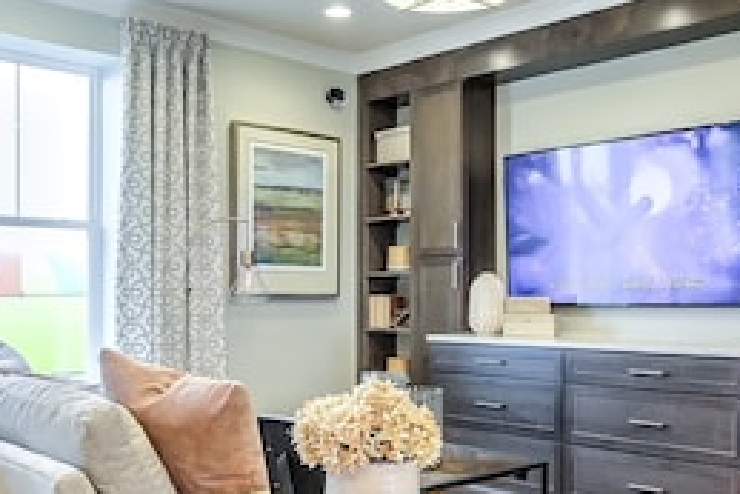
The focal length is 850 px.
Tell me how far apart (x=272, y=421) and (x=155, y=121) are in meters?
2.70

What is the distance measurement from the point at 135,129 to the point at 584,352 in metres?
2.72

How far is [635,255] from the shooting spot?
14.9ft

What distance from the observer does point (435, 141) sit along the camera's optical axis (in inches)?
213

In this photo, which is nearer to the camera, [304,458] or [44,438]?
[304,458]

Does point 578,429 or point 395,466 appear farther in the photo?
point 578,429

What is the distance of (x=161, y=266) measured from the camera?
485cm

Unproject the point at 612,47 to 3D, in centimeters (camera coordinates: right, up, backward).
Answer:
(130, 105, -460)

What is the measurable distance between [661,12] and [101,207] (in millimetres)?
3222

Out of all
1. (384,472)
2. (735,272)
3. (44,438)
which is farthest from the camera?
(735,272)

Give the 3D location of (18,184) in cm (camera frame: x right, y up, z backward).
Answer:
(-190, 33, -472)

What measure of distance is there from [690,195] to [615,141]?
0.54m

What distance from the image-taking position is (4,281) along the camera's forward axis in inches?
182

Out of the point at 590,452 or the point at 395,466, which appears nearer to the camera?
the point at 395,466

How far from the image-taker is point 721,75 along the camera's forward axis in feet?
14.5

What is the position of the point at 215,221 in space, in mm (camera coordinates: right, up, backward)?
(-919, 140, -5167)

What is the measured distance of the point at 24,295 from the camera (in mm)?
4679

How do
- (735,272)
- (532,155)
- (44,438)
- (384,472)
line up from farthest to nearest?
(532,155) → (735,272) → (44,438) → (384,472)

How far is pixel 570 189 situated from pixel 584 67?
0.74m

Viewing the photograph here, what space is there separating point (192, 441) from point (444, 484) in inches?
45.9

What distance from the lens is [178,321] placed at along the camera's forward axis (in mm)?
4902

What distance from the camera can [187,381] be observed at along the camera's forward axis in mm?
2352

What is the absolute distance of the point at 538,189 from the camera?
5033 mm
